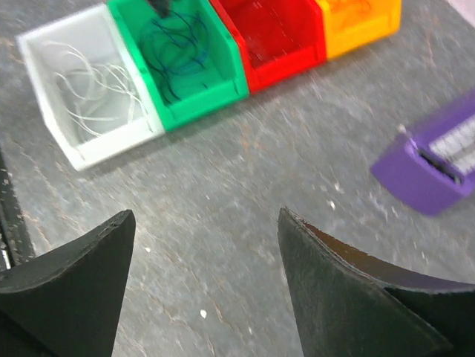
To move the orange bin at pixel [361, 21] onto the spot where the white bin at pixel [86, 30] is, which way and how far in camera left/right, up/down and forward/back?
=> left: 39.0 centimeters, down: 3.8 centimeters, back: 5.5 centimeters
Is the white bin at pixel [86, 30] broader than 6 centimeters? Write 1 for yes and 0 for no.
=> 1
